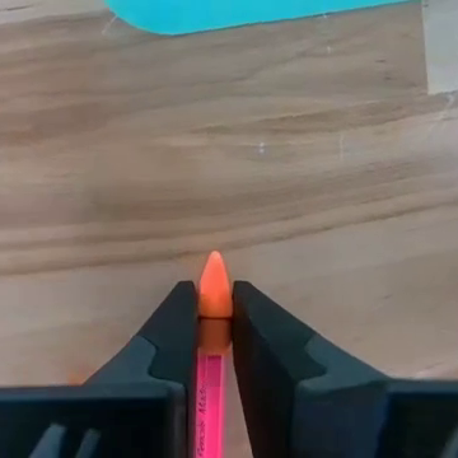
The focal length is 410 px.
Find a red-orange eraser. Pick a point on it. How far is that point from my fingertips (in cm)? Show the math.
Where the fingertips would meet: pixel (219, 300), depth ≈ 10.9 cm
Red-orange eraser: pixel (214, 284), depth ≈ 10.1 cm
Forward = object depth - fingertip depth = 10.1 - 10.9 = -0.8 cm
Right of the fingertips ≈ -0.2 cm
Down from the fingertips ≈ -0.5 cm
Total distance = sqrt(forward^2 + right^2 + down^2) = sqrt((-0.8)^2 + (-0.2)^2 + (-0.5)^2) = 1.0 cm
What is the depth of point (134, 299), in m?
0.105
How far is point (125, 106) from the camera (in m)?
0.099
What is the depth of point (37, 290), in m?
0.102
